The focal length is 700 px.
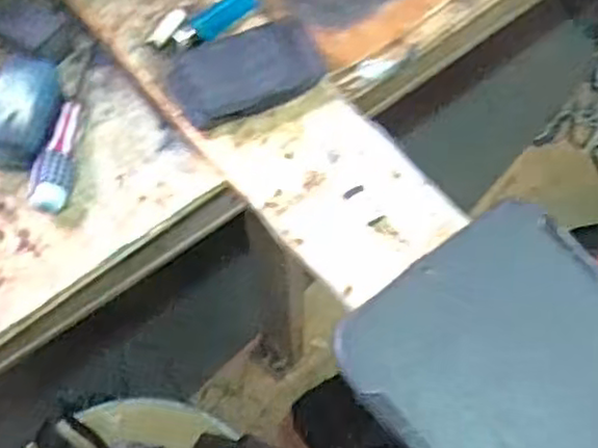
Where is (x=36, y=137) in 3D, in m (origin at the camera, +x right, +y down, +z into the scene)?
(-0.211, -0.070, 0.563)

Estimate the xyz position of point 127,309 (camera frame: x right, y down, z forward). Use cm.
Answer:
(-31.5, 15.7, 129.0)

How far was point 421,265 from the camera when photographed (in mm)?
527

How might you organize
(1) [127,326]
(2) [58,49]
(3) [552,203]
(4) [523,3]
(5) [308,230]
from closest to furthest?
(5) [308,230] → (2) [58,49] → (4) [523,3] → (1) [127,326] → (3) [552,203]

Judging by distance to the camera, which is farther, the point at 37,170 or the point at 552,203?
the point at 552,203

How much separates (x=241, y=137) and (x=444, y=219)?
17.7 cm

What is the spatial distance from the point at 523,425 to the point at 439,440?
6.1 cm

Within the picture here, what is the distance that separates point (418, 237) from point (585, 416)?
6.72 inches

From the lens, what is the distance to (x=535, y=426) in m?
0.48

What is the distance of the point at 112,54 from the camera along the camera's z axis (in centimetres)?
62.9

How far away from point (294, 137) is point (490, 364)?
23.6 centimetres

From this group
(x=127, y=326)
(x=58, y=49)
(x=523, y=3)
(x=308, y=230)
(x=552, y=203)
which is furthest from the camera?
(x=552, y=203)

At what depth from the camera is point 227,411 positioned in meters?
1.33

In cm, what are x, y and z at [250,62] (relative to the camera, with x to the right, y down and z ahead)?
(-4.0, -13.1, 57.2)

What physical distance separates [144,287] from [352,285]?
84.9 centimetres

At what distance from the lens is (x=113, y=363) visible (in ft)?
4.18

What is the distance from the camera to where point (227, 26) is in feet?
2.06

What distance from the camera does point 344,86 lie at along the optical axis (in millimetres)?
631

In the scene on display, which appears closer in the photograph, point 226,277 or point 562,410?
point 562,410

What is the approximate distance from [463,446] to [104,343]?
920mm

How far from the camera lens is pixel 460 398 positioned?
19.21 inches

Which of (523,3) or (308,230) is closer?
(308,230)

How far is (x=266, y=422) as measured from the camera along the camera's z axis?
4.356 feet
